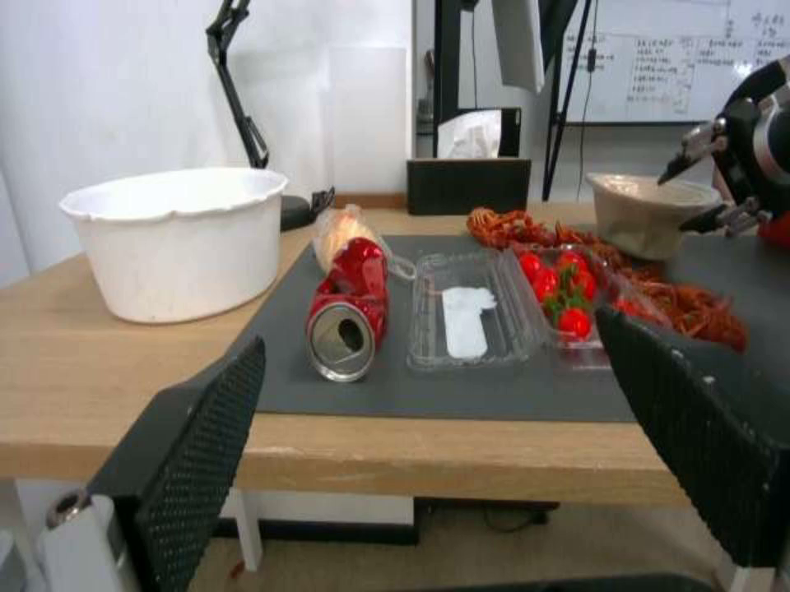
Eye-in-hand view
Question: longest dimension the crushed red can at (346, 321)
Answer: 0.134m

